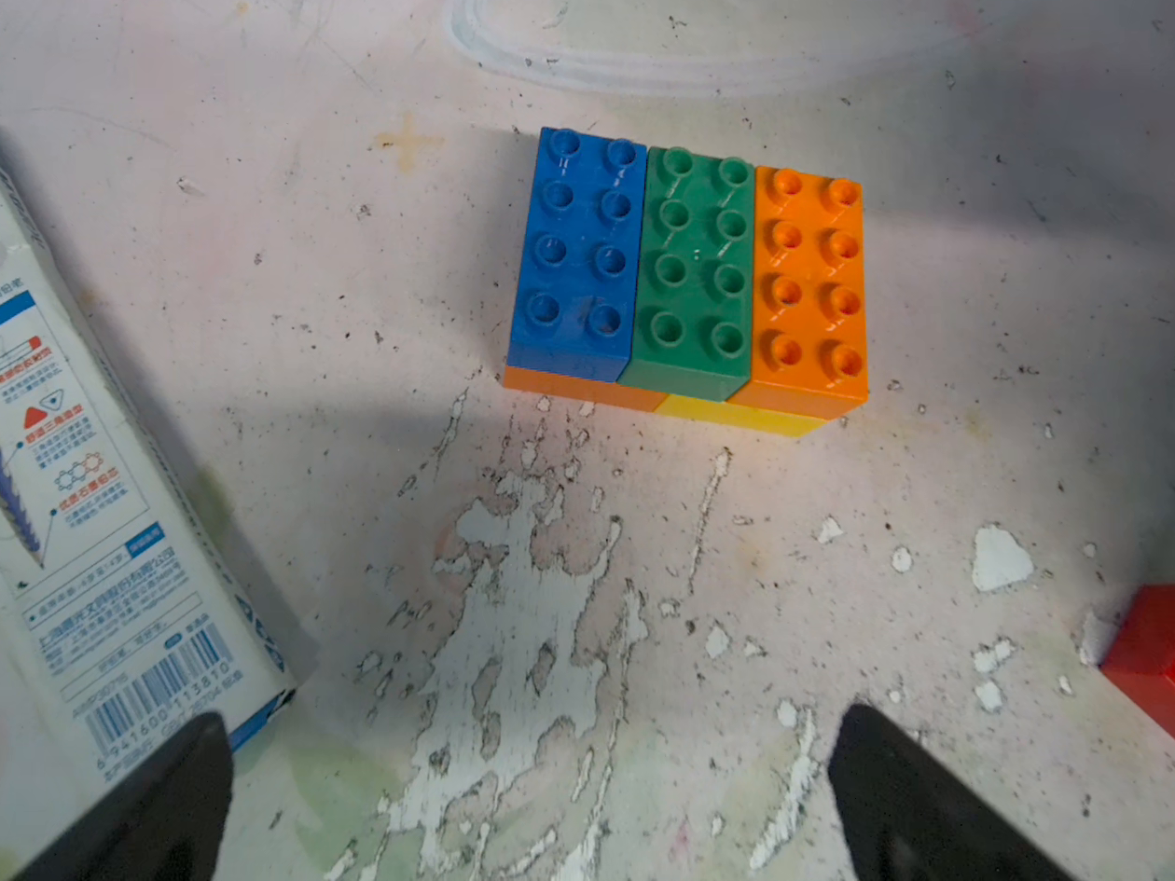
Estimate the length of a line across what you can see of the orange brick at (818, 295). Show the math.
Real span ≈ 3.0 cm
Endpoints: (754, 287), (863, 301)
Apparent span = √((863 − 754)² + (301 − 287)²) = 110 px
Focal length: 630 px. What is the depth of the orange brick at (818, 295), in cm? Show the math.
Depth = focal length × real span ÷ apparent span = 630 × 3.0 ÷ 110 = 17.2 cm
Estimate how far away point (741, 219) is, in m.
0.173
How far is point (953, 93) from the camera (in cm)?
24.9
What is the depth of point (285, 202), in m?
0.214
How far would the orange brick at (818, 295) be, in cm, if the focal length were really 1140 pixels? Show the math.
Depth = focal length × real span ÷ apparent span = 1140 × 3.0 ÷ 110 = 31.1 cm
